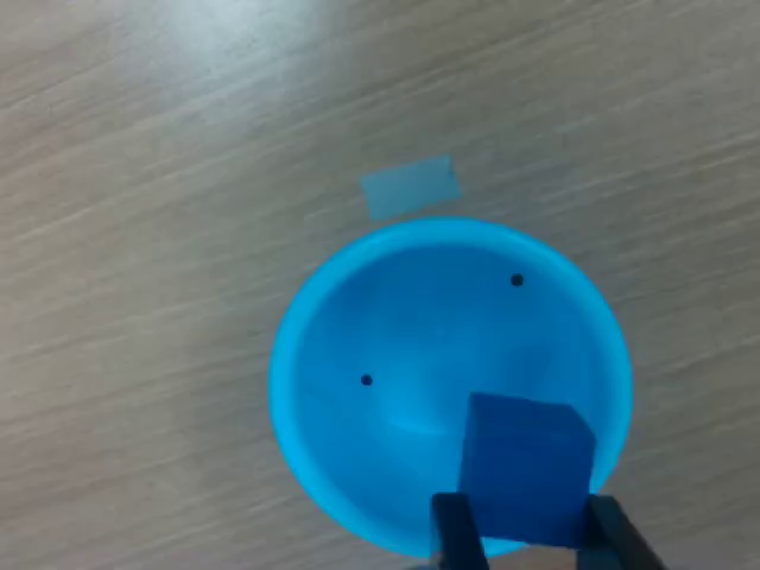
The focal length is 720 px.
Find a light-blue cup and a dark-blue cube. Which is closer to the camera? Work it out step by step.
Light-blue cup: at (392, 344), depth ≈ 27.1 cm
Dark-blue cube: at (525, 472), depth ≈ 15.6 cm
Compare the depths: 15.6 < 27.1
Answer: dark-blue cube
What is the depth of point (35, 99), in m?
0.263
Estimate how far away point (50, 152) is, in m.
0.267
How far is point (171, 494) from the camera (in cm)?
29.5
